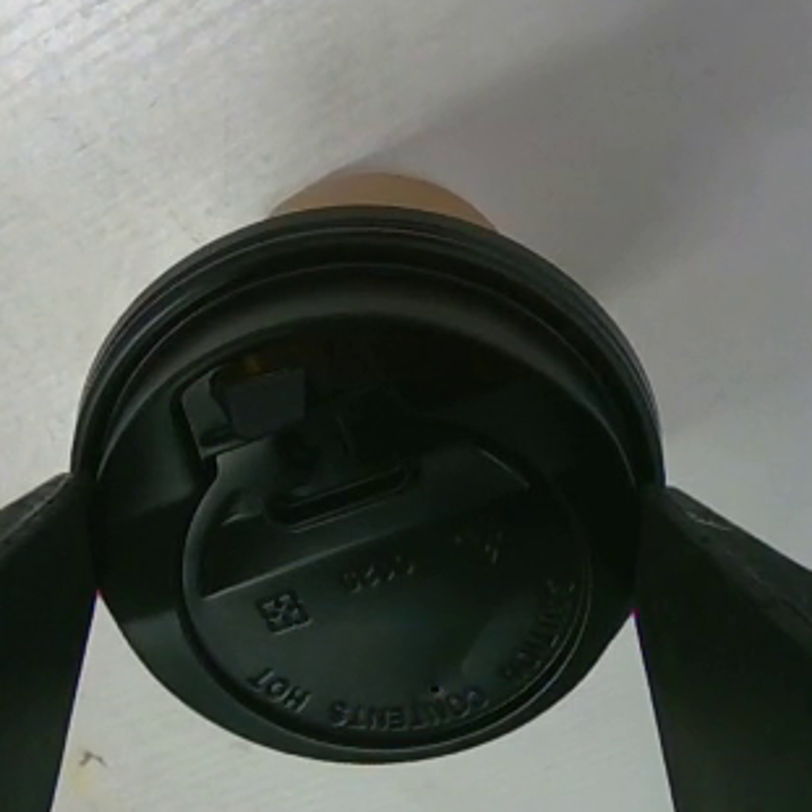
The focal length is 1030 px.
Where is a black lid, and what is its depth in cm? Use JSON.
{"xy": [369, 445], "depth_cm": 13.3}
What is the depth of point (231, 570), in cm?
14.2
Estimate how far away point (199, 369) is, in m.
0.13
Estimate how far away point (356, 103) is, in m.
0.22
